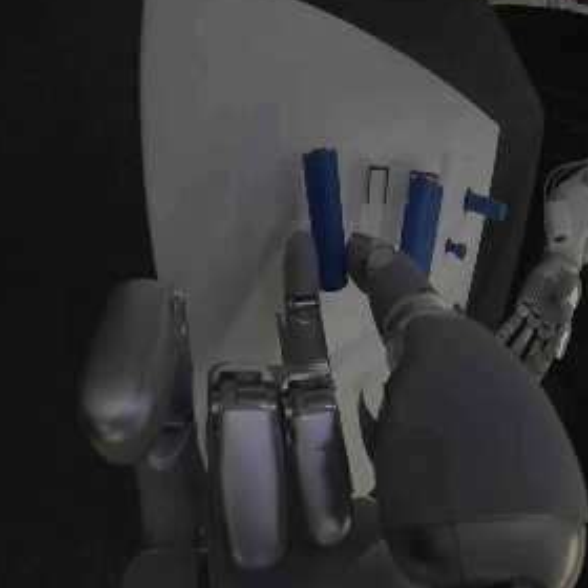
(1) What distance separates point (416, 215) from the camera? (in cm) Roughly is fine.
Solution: 17 cm
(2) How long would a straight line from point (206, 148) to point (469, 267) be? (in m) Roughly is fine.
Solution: 0.34 m
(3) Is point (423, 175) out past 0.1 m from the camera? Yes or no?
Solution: yes
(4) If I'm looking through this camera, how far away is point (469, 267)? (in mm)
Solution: 324 mm
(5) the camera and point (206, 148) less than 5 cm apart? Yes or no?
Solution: no
